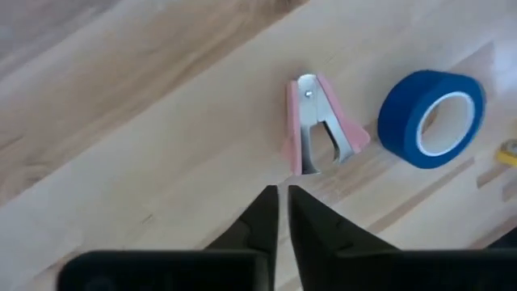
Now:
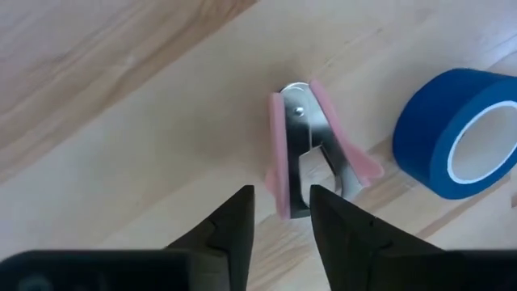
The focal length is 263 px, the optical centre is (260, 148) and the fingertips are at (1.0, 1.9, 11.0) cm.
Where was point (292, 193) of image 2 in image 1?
[304, 154]
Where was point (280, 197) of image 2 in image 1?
[294, 158]
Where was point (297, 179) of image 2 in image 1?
[307, 145]
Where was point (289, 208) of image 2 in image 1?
[301, 166]
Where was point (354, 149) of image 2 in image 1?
[349, 122]
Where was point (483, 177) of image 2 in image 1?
[445, 151]
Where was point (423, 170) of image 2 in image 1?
[399, 144]
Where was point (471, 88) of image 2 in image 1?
[431, 82]
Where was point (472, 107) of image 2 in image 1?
[431, 95]
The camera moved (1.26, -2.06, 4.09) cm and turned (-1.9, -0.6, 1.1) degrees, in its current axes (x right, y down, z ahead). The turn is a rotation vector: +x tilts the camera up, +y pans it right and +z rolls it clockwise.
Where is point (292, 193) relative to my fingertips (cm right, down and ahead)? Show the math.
In image 1: (304, 154)
Lens distortion: small
With the camera's turn undone = (304, 154) rotated by (1.9, 0.6, -1.1) degrees = (307, 144)
Disparity in y = 144 - 193 = -49 px
Pixels from centre = 144 - 148 = -4 px
Depth = (focal length × move down - pixels from centre × move ahead) / disparity = (263 × (-2.06) - (-4) × 4.09) / (-49) = (-541.78 - (-16.36)) / (-49) = -525.42 / (-49) = 10.7 cm
Right of the camera = (x - centre x) × depth / focal length = (292 - 260) × 10.7 / 263 = 1.3 cm
Down from the camera = (y - centre y) × depth / focal length = (193 - 148) × 10.7 / 263 = 1.8 cm
Offset = (right, down, depth) - fingertips = (1.3, 1.8, 10.7) - (1.0, 1.9, 11.0) = (0.3, -0.1, -0.3) cm
Would closing now pinch that exact spot? yes
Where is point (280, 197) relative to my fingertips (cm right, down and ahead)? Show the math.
In image 1: (294, 158)
Lens distortion: small
With the camera's turn undone = (294, 158) rotated by (1.9, 0.6, -1.1) degrees = (297, 149)
Disparity in y = 149 - 197 = -48 px
Pixels from centre = 149 - 148 = 1 px
Depth = (focal length × move down - pixels from centre × move ahead) / disparity = (263 × (-2.06) - 1 × 4.09) / (-48) = (-541.78 - 4.09) / (-48) = -545.87 / (-48) = 11.4 cm
Right of the camera = (x - centre x) × depth / focal length = (280 - 260) × 11.4 / 263 = 0.9 cm
Down from the camera = (y - centre y) × depth / focal length = (197 - 148) × 11.4 / 263 = 2.1 cm
Offset = (right, down, depth) - fingertips = (0.9, 2.1, 11.4) - (1.0, 1.9, 11.0) = (-0.1, 0.2, 0.4) cm
Would closing now pinch that exact spot? yes
